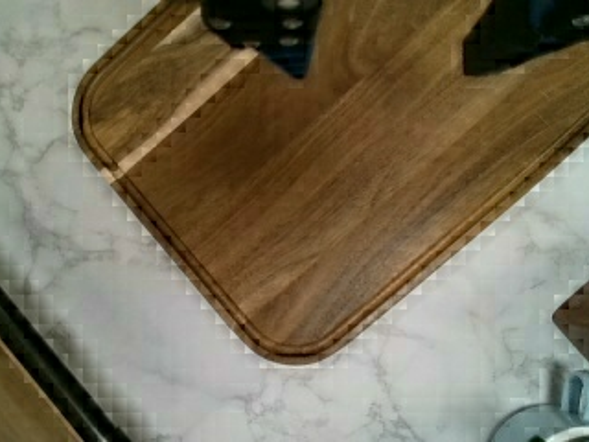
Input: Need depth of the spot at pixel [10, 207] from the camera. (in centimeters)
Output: Its depth is about 48.4 cm.
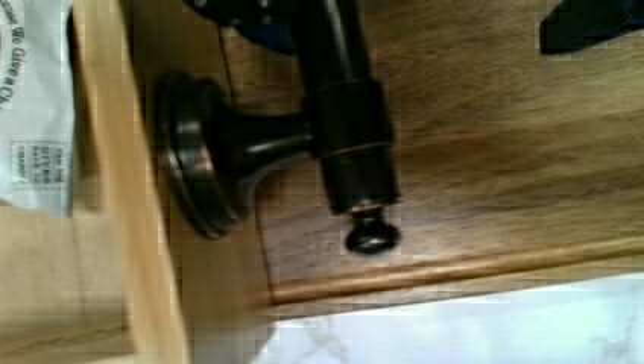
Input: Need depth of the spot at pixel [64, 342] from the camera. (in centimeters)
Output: Its depth is about 22.5 cm.
